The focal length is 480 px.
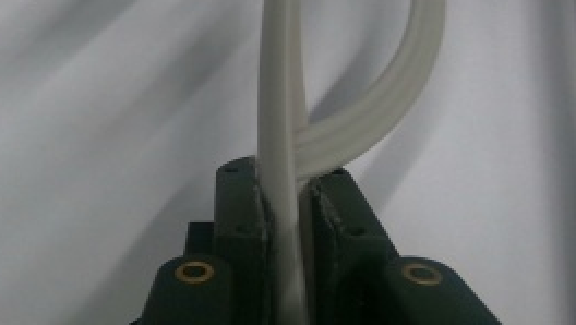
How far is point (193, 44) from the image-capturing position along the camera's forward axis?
0.469 feet

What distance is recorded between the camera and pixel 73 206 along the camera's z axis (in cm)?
11.8

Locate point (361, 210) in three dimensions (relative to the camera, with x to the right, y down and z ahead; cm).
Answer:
(1.3, 0.8, 8.5)

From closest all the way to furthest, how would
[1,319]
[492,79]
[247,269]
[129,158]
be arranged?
[247,269] < [1,319] < [129,158] < [492,79]

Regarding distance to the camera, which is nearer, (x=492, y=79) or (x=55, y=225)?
(x=55, y=225)

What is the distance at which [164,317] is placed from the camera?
60mm

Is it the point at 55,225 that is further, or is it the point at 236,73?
the point at 236,73

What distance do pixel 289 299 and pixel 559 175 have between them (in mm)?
94

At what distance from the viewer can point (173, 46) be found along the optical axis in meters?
0.142

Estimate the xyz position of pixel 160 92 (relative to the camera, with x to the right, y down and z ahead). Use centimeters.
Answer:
(-3.7, -2.0, 13.5)

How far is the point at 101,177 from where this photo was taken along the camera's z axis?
12.2 cm

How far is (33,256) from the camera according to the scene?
0.112m

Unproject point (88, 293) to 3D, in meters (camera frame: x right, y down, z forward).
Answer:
(-0.049, 0.032, 0.110)

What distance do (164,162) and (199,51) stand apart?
3.8 centimetres

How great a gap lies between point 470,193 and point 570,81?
49 millimetres

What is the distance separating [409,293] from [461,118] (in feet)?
0.296

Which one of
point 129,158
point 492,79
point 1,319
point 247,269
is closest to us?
point 247,269

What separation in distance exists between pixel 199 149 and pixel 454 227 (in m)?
0.072

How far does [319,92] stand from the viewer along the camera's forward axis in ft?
0.447

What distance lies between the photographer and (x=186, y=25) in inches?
5.73

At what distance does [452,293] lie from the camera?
67mm

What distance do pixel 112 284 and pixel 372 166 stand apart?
74mm

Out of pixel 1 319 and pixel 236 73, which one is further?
pixel 236 73
